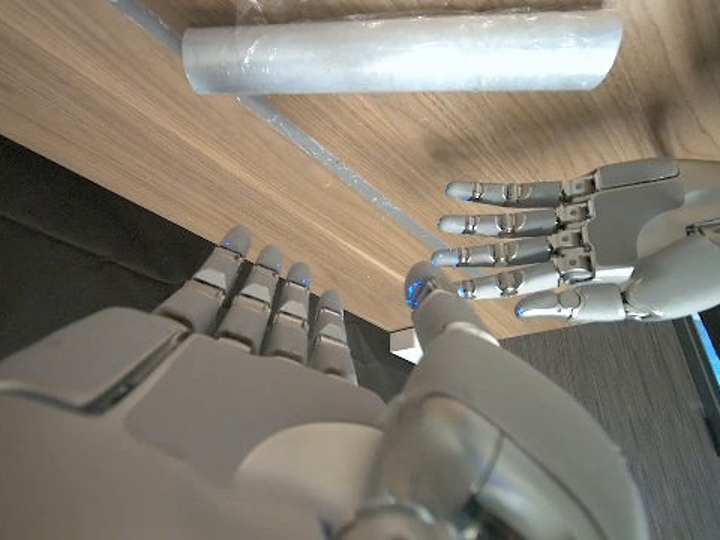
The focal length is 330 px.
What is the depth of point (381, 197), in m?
0.409
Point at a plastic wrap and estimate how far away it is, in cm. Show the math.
Position in the image: (525, 50)
Edges: (182, 48), (617, 48)
Span in pixels = 617 - 182 = 435 px
Actual span ≈ 30.0 cm
Depth = focal length * actual span / span in pixels = 330 * 30.0 / 435 = 22.8 cm
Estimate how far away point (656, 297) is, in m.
0.220
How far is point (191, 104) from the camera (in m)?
0.334
